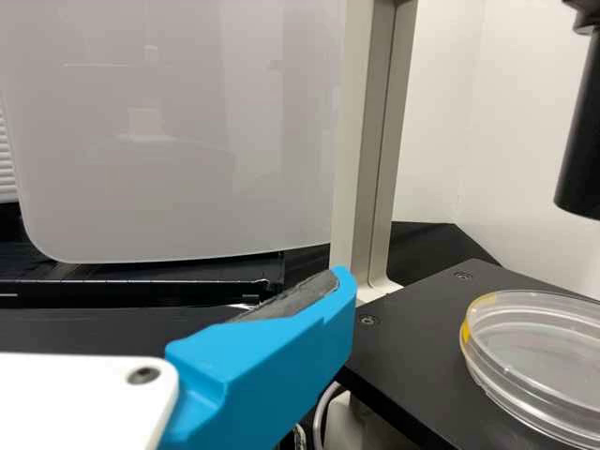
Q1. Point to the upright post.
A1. 361,140

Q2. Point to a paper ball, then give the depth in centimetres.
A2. paper ball not visible

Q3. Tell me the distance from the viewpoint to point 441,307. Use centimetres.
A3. 23.7cm

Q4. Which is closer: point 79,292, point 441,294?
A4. point 441,294

